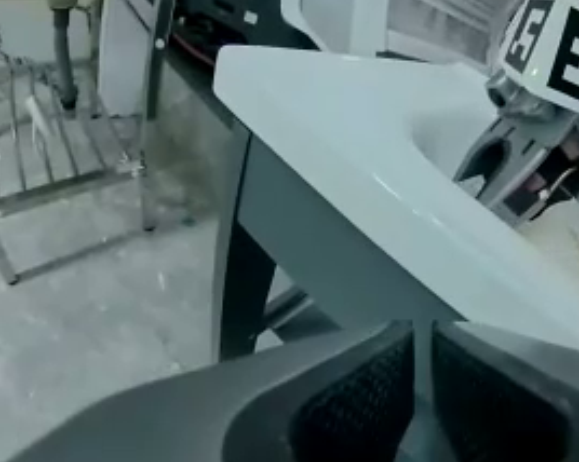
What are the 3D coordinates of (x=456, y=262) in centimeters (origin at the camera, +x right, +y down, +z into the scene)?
(6.5, 1.5, 12.0)

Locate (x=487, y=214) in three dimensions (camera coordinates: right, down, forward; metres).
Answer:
(0.096, -0.005, 0.142)

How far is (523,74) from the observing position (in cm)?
12.4

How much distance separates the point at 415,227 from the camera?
0.128 meters

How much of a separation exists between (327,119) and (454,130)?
16.0 centimetres

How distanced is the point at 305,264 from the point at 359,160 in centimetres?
8.3

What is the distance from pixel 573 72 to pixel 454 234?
0.111 metres

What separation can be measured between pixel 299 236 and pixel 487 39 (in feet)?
2.634

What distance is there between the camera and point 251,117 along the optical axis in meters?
0.177

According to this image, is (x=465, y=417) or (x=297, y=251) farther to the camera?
(x=297, y=251)

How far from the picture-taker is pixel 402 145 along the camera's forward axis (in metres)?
0.171

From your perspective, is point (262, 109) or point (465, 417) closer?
point (465, 417)

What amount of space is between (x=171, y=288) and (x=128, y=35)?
3.017 ft

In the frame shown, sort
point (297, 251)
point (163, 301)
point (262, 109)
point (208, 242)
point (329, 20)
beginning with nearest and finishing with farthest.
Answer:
point (262, 109), point (297, 251), point (329, 20), point (163, 301), point (208, 242)

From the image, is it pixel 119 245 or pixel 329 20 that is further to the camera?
pixel 119 245

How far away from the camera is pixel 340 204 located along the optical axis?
0.150m

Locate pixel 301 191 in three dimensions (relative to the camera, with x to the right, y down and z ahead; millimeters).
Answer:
(6, -21, 180)

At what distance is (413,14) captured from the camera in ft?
1.662

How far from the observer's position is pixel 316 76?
19.8cm

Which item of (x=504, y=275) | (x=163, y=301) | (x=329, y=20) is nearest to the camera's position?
(x=504, y=275)

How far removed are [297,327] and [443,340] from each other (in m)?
0.383

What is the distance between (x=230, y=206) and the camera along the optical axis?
0.243 meters

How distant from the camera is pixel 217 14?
1054 mm
